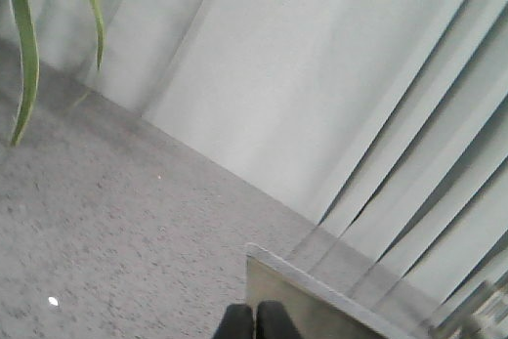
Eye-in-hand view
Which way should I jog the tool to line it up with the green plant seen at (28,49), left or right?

That's left.

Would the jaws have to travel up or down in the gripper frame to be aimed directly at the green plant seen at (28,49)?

The gripper should go up.

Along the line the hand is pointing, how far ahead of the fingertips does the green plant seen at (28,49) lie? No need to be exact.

Close to 11 in.

